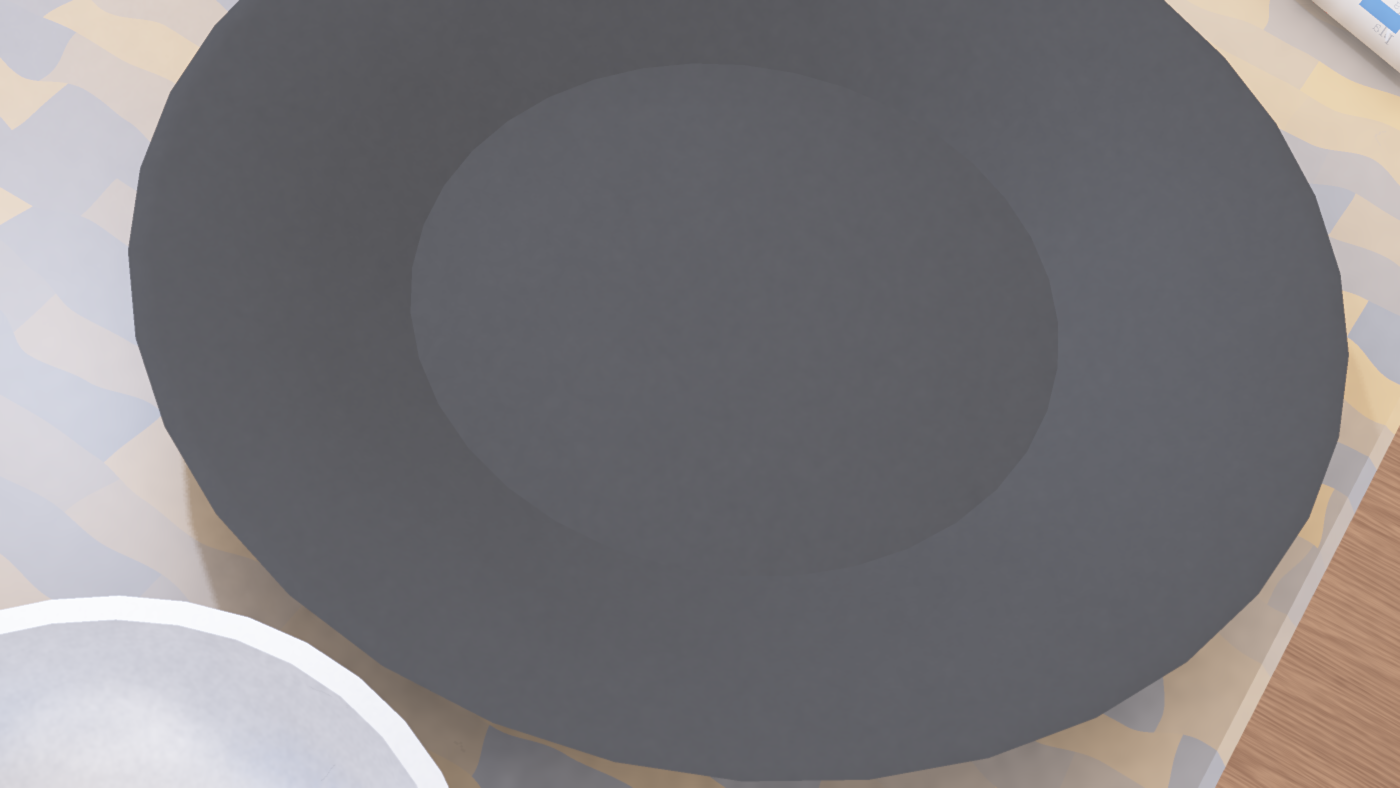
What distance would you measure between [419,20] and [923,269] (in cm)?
8.6

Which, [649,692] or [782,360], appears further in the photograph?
[782,360]

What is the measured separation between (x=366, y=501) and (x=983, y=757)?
8.3 centimetres

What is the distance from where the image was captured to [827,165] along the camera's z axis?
11.76 inches

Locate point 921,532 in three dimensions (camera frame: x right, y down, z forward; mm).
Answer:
(30, 19, 261)

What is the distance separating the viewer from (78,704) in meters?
0.226

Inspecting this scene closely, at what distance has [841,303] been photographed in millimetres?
283

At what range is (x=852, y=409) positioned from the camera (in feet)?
0.892

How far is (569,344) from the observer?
27.4cm

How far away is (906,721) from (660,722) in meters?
0.029

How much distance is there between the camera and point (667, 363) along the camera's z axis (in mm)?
273

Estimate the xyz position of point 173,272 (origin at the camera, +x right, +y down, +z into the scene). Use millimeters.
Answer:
(-69, -16, 255)

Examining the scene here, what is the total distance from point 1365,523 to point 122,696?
1.055 m

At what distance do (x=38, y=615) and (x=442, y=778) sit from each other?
0.050 metres

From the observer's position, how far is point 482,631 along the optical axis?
0.232 metres

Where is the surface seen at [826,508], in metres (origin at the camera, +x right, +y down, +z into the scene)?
(0.017, 0.015, 0.262)

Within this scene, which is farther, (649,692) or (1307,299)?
(1307,299)

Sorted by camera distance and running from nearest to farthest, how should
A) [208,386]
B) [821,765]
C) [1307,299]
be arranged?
1. [821,765]
2. [208,386]
3. [1307,299]

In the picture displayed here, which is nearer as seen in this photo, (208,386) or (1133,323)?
(208,386)

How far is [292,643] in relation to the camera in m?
0.221

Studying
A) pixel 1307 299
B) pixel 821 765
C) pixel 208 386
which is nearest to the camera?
pixel 821 765

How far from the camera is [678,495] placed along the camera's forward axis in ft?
0.855

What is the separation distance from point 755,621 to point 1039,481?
0.047 meters
